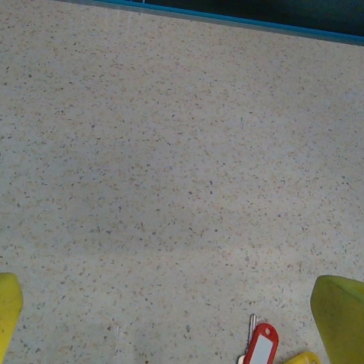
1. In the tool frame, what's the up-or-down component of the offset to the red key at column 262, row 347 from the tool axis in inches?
Down 6.4 in
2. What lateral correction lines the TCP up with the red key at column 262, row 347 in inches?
Right 3.2 in
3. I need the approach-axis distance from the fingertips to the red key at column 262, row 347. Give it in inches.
3.5 in
